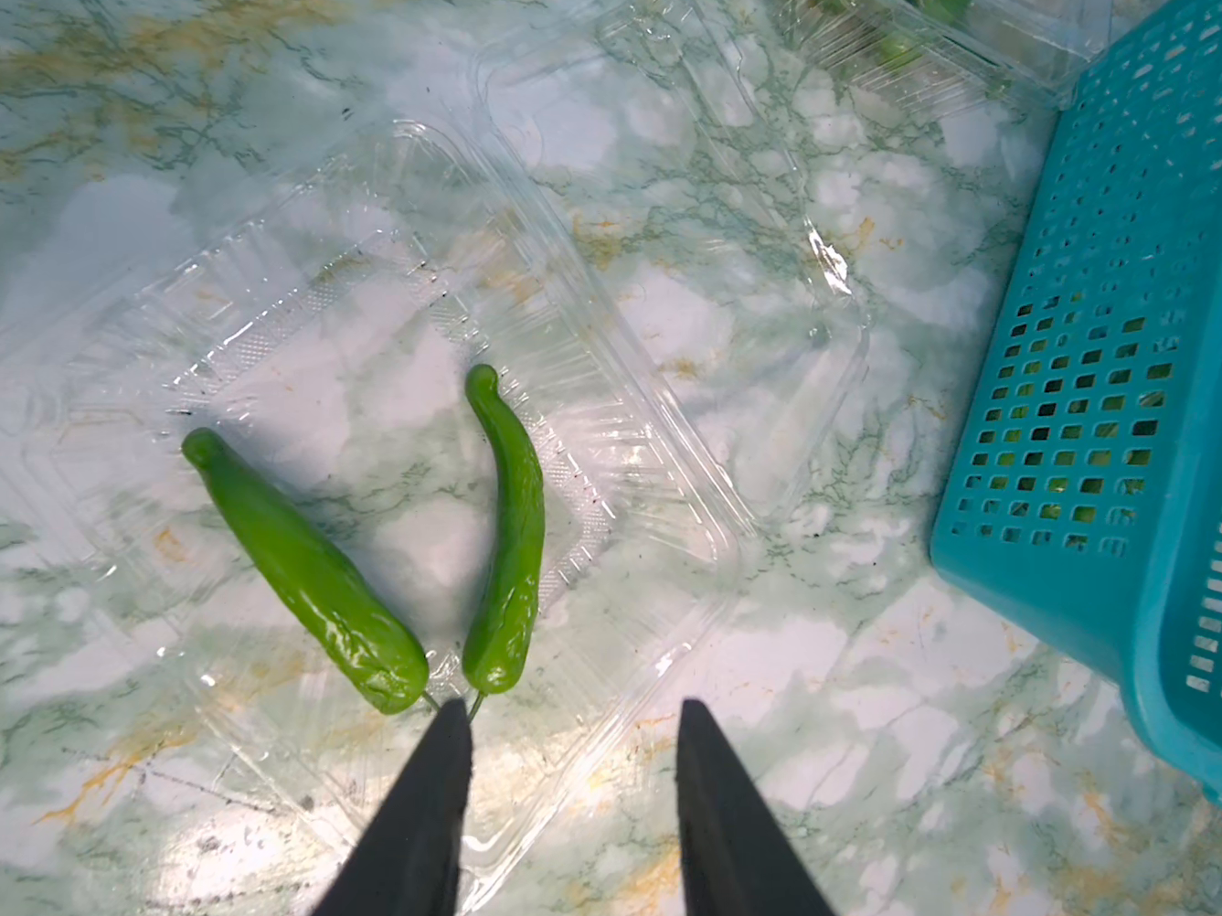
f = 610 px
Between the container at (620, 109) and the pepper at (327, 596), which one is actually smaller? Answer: pepper
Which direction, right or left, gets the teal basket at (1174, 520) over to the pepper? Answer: left
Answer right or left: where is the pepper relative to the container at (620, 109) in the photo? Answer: left
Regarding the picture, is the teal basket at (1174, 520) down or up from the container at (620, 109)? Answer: down
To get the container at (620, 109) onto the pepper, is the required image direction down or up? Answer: down
